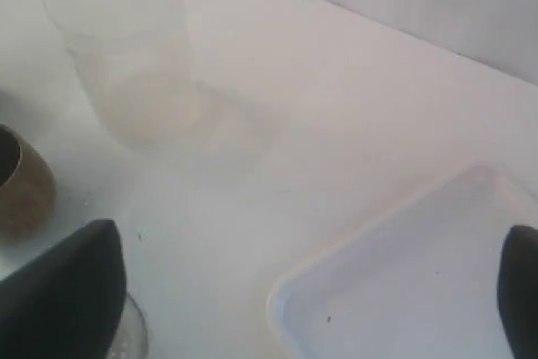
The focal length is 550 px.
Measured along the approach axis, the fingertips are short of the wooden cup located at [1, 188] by 23.3cm.
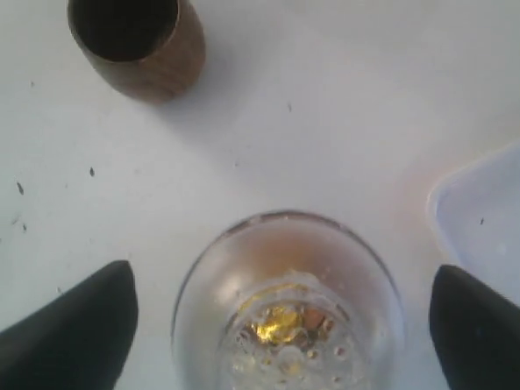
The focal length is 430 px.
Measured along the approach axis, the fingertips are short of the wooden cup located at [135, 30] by 20.5cm.
